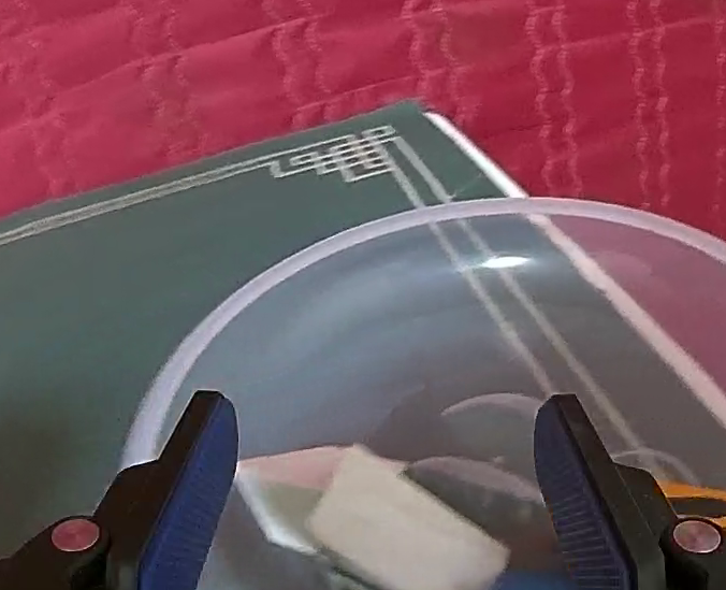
The camera is separated from point (408, 281) by 273 mm.
The distance of point (171, 573) from point (101, 452) is about 182 mm.
Between point (434, 373) and point (664, 313), the distance is 94 mm.
Judging by eye, point (175, 334) is 299 mm from the camera.
From the lens, point (434, 373) is about 247 mm away.
Of point (171, 573) and point (664, 313), the camera is farther from point (664, 313).
In this image, the depth of point (455, 370) is roughly 248 mm.
